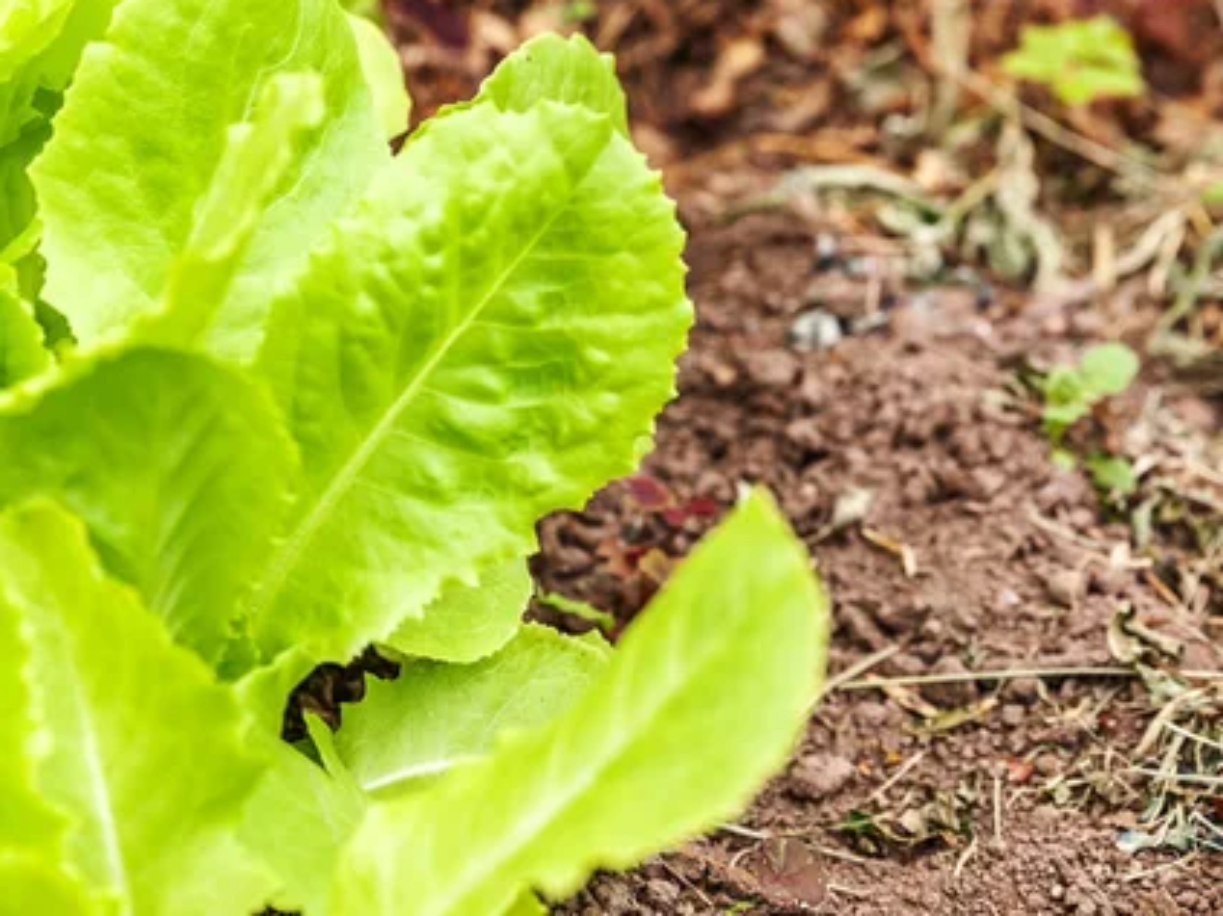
Okay, the leaf midrib at [394, 414] versus the small green seedling at [1082, 403]: which one's closer to the camera?
=> The leaf midrib
Okay, point [99, 200] versus point [975, 299]: which one's closer to the camera?
=> Point [99, 200]
Okay, point [562, 336] versus point [758, 599]: which one's closer to the camera?
=> Point [758, 599]
how far is the leaf midrib at [394, 414] from the small green seedling at [1082, 403] in real life
=> 215 millimeters
What is the Euclidean distance between point [562, 336] and point [758, 599]?
=> 103 millimeters
